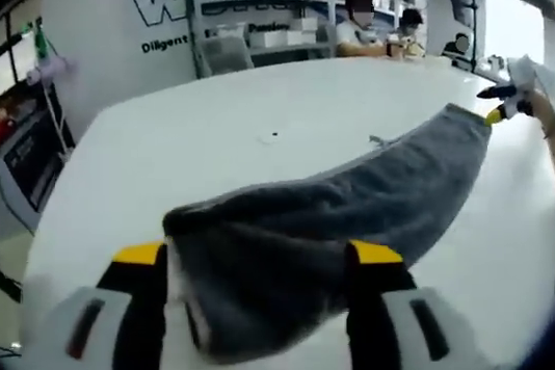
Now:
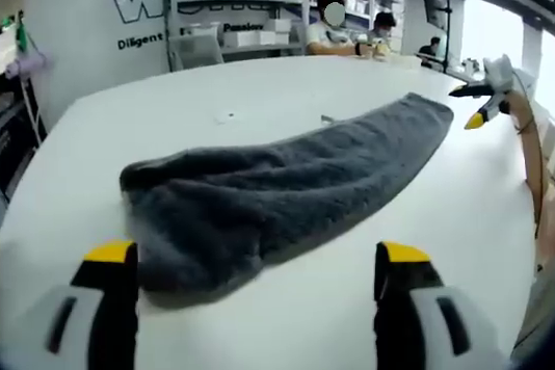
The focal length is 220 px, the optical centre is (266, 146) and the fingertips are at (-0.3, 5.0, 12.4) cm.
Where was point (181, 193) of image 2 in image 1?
[235, 241]
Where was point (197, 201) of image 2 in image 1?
[255, 250]
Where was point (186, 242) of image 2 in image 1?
[245, 299]
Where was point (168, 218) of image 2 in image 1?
[224, 272]
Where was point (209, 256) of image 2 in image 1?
[271, 313]
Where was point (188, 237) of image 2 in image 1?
[247, 292]
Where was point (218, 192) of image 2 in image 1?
[277, 239]
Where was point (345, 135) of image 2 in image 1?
[400, 163]
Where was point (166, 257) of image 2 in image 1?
[226, 317]
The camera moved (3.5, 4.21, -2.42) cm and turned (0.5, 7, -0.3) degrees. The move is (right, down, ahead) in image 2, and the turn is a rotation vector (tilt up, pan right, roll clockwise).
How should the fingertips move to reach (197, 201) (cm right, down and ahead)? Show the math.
Same point in image 1: (255, 250)
Lens distortion: too large to triangulate
Depth ≈ 19.4 cm
Right of the camera ≈ -6.4 cm
Down from the camera ≈ 5.1 cm
From the fingertips = (right, down, depth) - fingertips = (-6.4, 5.1, 19.4) - (-0.3, 5.0, 12.4) = (-6.1, 0.1, 7.0) cm
Between the fingers? no
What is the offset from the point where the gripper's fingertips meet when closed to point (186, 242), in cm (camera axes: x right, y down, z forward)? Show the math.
Same point in image 1: (245, 299)
Lens distortion: too large to triangulate
Depth ≈ 15.7 cm
Right of the camera ≈ -6.5 cm
Down from the camera ≈ 7.8 cm
From the fingertips = (right, down, depth) - fingertips = (-6.5, 7.8, 15.7) - (-0.3, 5.0, 12.4) = (-6.2, 2.8, 3.3) cm
Between the fingers? no
